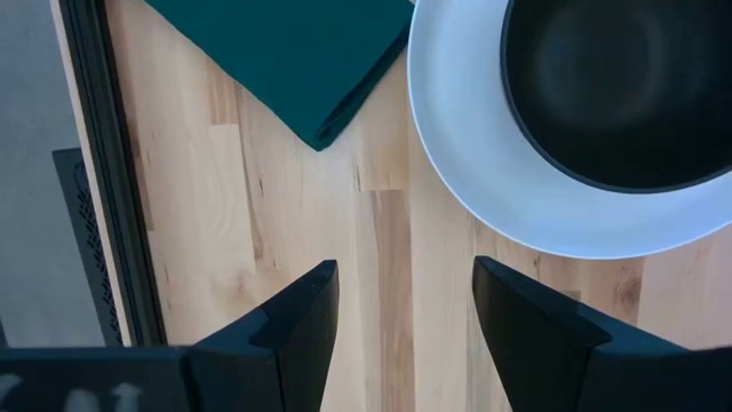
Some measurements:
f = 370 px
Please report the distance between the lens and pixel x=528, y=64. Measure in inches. It's roughly 9.5 inches from the lens.
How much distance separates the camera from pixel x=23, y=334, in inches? It's roughly 50.3 inches from the lens.
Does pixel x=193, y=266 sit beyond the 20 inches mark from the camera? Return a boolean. False
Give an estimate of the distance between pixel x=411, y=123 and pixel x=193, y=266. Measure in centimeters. They're about 21.7 centimeters apart.
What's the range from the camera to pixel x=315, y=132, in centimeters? Looks like 25.5 centimeters.
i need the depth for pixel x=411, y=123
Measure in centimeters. Approximately 27.4 centimeters.
